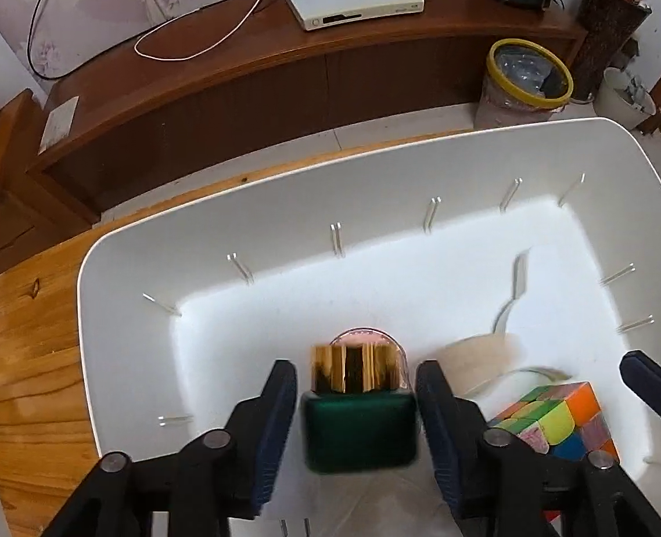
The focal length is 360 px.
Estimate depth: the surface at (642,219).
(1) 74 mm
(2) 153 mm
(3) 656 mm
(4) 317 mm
2
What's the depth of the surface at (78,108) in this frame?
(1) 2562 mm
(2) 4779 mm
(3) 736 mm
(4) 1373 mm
3
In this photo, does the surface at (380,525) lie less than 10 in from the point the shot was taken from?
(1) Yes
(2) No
1
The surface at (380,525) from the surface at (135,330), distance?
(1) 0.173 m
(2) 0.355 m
1
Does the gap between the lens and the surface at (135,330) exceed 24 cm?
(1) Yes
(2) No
2
